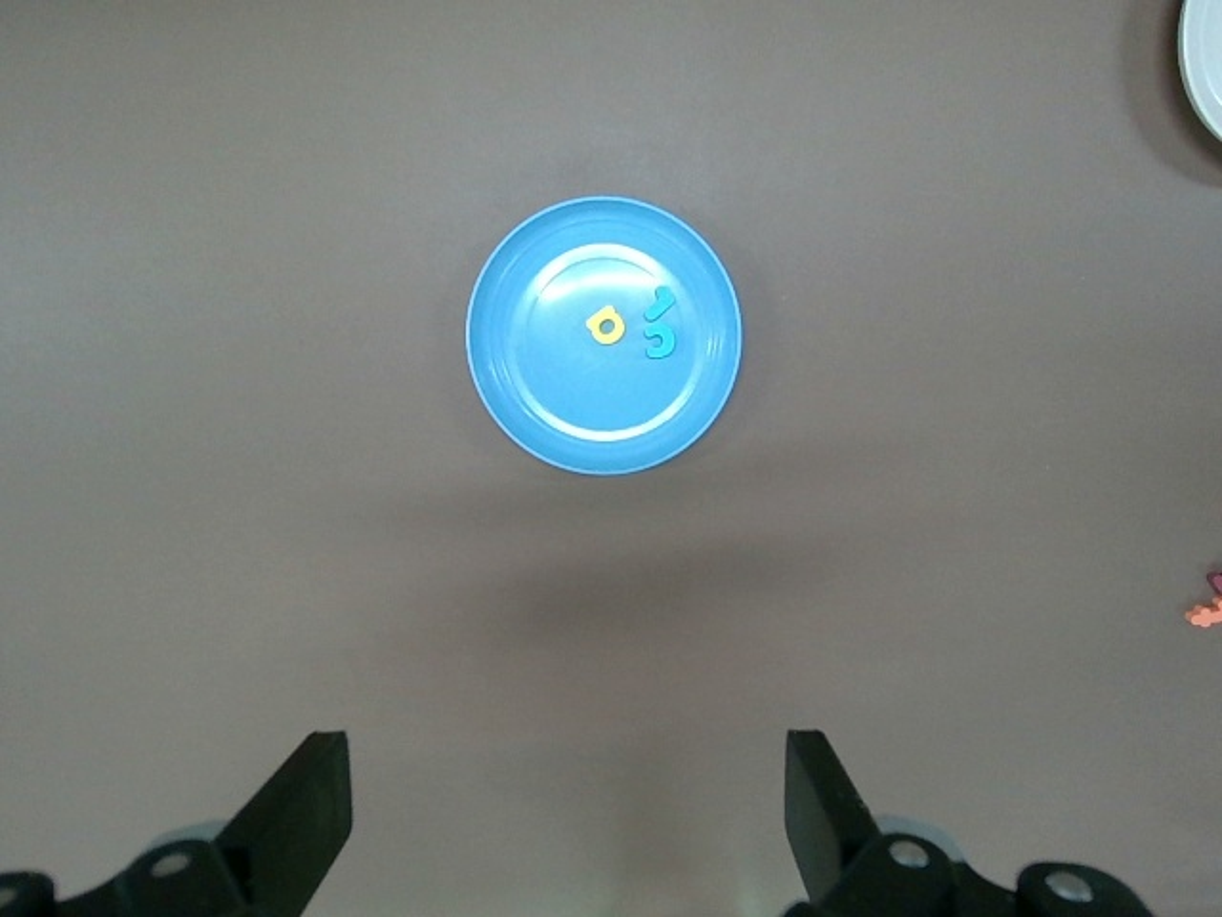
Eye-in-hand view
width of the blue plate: 197 millimetres
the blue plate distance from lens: 547 millimetres
